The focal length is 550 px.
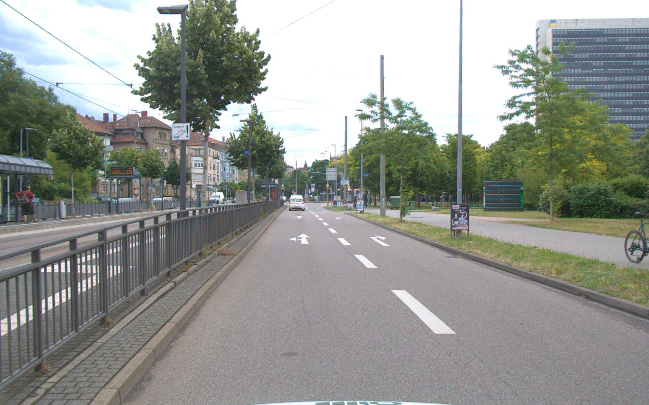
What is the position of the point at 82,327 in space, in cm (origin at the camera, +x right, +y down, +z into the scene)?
(-222, 110, 489)

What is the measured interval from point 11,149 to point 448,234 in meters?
42.3

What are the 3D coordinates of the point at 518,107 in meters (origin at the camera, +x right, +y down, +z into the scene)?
(9.04, -4.19, 26.18)

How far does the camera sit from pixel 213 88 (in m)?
13.5

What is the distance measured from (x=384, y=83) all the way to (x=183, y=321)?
35.3 meters

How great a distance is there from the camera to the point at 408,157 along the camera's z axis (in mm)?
30631

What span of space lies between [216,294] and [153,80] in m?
6.51

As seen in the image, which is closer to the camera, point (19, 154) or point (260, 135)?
point (260, 135)

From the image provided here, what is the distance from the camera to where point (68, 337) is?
4.92 m

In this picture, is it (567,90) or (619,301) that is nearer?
(619,301)

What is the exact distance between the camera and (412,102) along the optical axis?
3065cm

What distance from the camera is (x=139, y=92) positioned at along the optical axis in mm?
12984

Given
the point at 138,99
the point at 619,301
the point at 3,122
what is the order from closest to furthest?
the point at 619,301
the point at 138,99
the point at 3,122

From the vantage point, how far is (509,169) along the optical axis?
2732 inches

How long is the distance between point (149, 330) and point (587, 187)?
34.2 m

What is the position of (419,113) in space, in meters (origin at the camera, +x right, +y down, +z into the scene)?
(4.95, -4.51, 30.03)

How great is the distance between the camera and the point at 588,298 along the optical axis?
8.73m

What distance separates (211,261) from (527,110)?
23150 mm

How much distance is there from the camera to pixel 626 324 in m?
6.82

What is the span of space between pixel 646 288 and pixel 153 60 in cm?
1086

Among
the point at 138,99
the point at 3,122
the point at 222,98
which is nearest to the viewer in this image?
the point at 138,99

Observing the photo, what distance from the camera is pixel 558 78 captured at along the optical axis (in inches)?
1009

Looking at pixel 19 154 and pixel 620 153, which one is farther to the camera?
pixel 19 154
